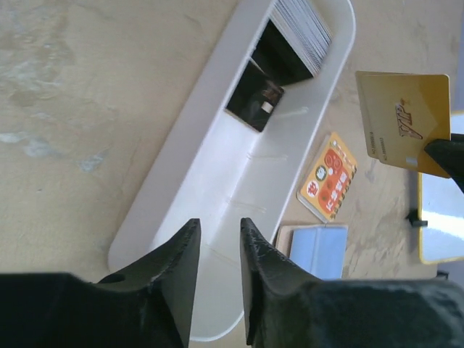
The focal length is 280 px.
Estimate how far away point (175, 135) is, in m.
0.25
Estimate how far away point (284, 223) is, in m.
0.36
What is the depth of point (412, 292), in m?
0.03
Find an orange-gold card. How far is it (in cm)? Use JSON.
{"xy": [407, 106], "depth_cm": 18.5}
